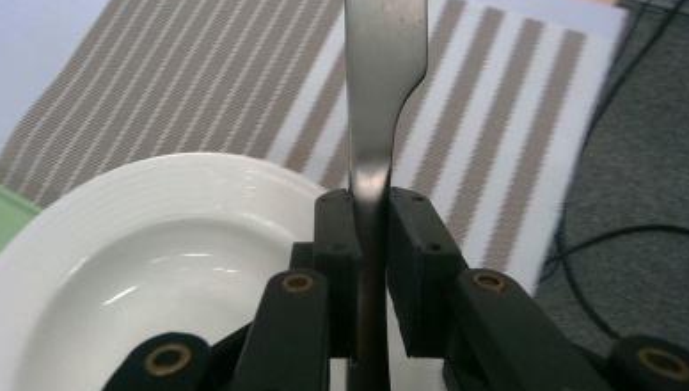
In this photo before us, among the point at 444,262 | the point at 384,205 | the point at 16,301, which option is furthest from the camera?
the point at 16,301

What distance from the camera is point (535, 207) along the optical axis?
0.20 meters

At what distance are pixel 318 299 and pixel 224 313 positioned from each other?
0.441 ft

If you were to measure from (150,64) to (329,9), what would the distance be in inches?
4.58

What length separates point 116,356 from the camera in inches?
7.08

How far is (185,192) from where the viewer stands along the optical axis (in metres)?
0.18

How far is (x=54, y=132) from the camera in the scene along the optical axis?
22.8 centimetres

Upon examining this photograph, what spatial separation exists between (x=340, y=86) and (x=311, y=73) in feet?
0.06

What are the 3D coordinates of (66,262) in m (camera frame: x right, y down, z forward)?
(-0.129, 0.031, 0.174)

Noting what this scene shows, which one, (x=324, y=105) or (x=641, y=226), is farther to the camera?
(x=641, y=226)

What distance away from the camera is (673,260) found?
79.8cm

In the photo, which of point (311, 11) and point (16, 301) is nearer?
point (16, 301)

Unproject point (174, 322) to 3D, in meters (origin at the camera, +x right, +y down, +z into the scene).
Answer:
(-0.082, 0.061, 0.182)

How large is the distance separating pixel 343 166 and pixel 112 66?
0.535 feet

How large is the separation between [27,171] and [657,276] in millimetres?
1015

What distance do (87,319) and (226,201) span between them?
3.51 inches

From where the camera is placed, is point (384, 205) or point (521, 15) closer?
point (384, 205)

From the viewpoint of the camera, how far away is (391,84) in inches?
3.74

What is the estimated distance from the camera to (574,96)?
0.685 ft

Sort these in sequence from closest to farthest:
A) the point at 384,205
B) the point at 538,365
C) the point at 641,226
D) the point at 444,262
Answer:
the point at 538,365
the point at 444,262
the point at 384,205
the point at 641,226

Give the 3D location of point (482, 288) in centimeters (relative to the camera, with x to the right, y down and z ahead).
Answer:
(2.4, 1.6, 6.7)

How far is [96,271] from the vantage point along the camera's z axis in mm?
177

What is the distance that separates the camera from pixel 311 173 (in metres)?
0.21
